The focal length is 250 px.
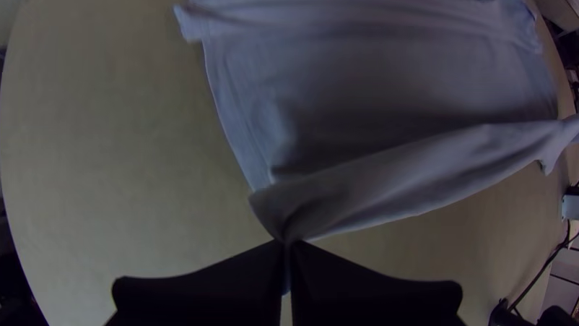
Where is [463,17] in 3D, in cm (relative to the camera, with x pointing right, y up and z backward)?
(21.7, 18.6, -21.4)

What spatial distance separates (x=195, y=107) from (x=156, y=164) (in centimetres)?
5.5

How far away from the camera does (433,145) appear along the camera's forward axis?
0.194 meters

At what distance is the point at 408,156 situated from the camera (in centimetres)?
18.9

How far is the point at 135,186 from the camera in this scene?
0.176m

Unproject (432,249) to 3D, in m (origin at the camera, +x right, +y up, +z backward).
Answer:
(0.143, -0.084, -0.210)

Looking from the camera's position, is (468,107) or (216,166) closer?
(216,166)

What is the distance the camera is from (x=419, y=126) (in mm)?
200

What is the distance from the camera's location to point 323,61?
0.195 meters

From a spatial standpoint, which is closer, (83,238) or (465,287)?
(83,238)

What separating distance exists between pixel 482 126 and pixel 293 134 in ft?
0.673

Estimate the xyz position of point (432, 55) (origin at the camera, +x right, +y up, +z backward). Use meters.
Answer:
(0.148, 0.114, -0.211)

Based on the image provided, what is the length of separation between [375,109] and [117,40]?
25.2cm

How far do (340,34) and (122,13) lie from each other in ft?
0.727

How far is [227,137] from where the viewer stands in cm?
18.9

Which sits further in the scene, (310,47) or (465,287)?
(465,287)

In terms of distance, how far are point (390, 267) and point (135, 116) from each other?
0.857ft

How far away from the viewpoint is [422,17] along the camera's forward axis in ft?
0.691

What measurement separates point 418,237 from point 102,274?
30.0 cm

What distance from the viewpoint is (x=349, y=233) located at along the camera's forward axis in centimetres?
19.8

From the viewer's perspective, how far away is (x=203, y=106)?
188 mm
